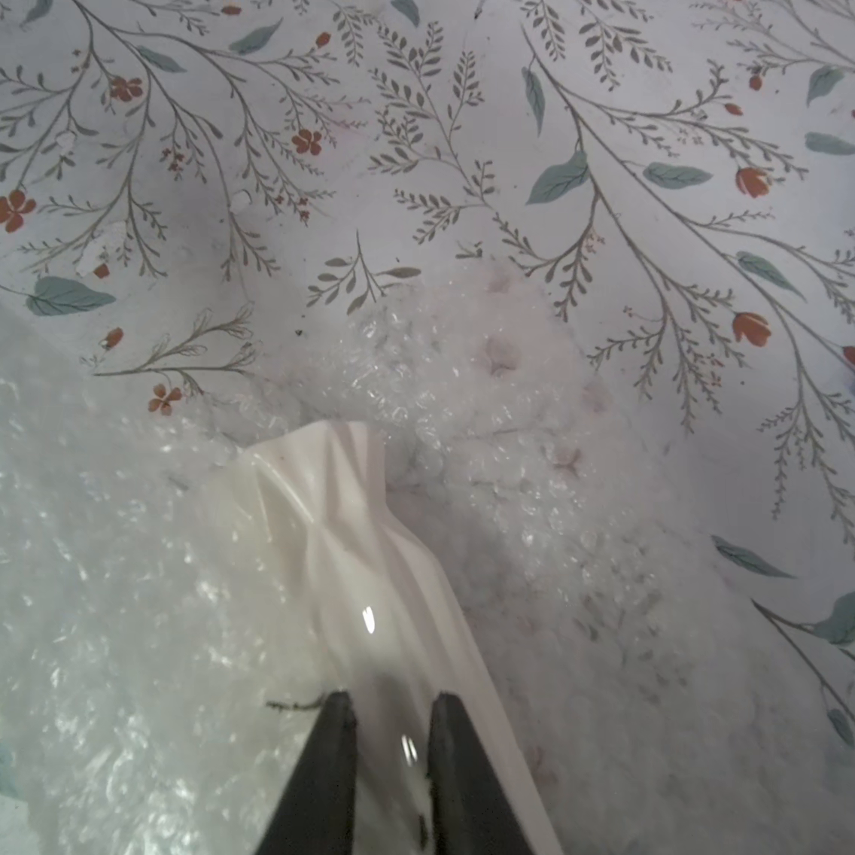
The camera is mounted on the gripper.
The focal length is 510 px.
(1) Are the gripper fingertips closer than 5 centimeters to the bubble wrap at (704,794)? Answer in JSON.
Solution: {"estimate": false}
